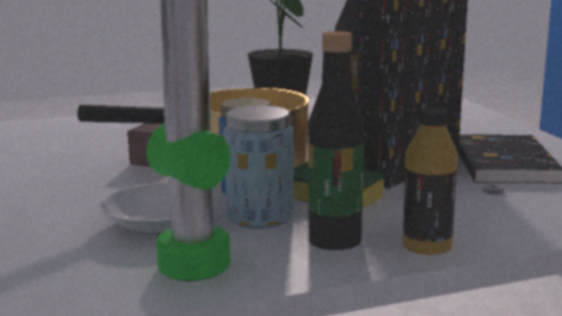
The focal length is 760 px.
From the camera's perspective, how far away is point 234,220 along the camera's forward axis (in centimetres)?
89.1

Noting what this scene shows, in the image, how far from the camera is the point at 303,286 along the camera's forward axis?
743mm

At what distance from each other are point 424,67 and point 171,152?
433mm

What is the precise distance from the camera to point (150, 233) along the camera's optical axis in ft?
2.89

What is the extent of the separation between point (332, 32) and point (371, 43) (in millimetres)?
195

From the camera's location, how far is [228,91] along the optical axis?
1.17 meters

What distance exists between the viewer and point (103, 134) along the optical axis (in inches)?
50.93

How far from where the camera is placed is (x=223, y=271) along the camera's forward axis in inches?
30.43

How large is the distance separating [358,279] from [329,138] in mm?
148

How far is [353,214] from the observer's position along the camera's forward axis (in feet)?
2.68

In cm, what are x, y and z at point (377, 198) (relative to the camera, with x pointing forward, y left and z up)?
(96.7, -12.4, -5.2)

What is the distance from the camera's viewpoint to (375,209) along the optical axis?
94.0 cm

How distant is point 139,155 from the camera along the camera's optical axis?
1117 millimetres

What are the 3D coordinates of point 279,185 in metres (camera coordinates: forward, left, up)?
(0.873, 0.001, -0.031)

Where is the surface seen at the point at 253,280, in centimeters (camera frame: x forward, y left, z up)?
(75.8, 2.7, -12.2)

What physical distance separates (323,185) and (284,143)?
0.09 meters
